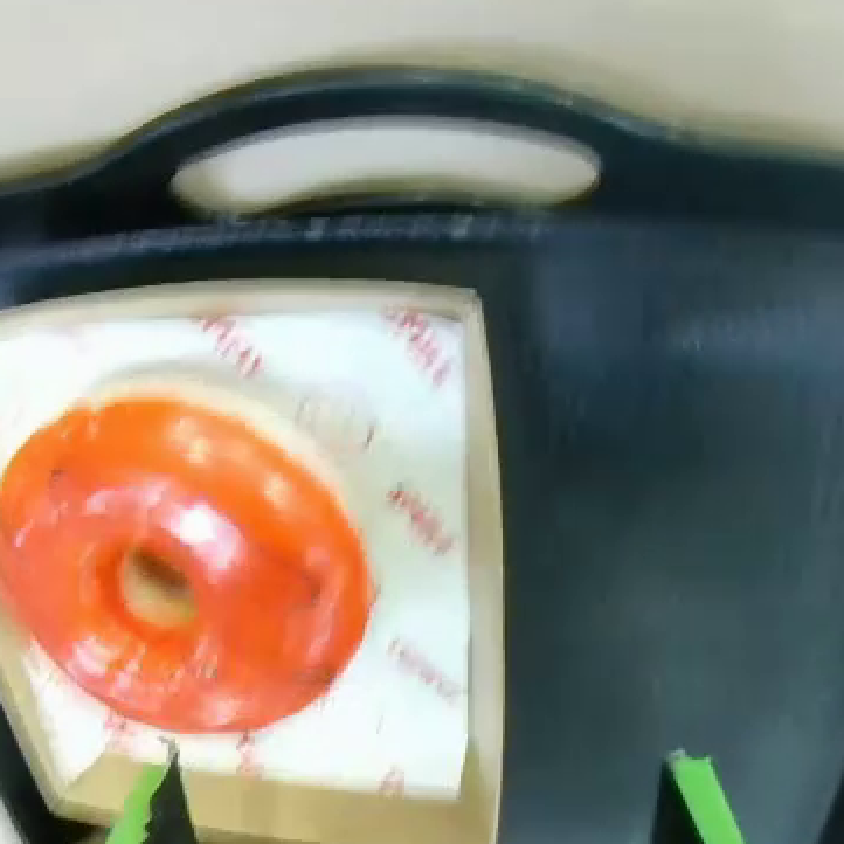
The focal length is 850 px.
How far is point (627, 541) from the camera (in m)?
0.199
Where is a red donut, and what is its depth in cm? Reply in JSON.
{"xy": [176, 562], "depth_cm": 18.0}
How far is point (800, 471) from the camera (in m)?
0.182
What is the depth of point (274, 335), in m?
0.161
